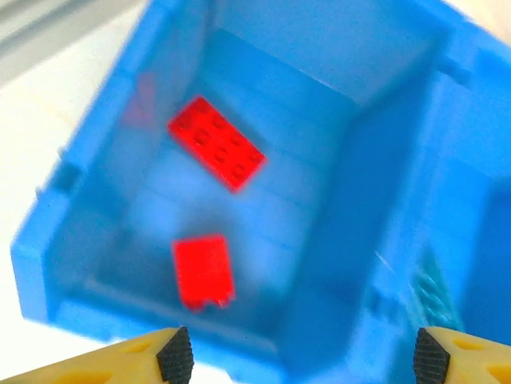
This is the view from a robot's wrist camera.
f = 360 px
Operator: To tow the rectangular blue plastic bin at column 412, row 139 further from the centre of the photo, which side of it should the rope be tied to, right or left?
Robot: right
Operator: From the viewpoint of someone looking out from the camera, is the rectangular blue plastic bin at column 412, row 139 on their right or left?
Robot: right
